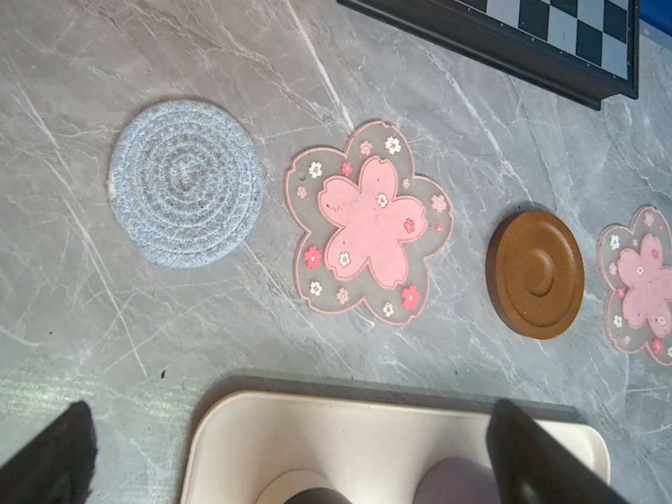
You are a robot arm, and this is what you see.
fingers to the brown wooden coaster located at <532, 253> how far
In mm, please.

Around 360 millimeters.

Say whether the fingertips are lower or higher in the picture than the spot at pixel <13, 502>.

Higher.

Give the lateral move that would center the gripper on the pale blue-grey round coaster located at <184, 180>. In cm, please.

7.1 centimeters to the left.

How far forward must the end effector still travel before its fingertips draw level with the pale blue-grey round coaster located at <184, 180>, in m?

Around 0.192 meters.

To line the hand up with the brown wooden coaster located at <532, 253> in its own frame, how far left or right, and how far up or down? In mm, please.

228 millimeters to the right, then 126 millimeters down.

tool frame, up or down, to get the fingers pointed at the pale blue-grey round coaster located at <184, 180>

Down.

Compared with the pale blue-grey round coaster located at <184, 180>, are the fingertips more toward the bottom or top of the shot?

Bottom.

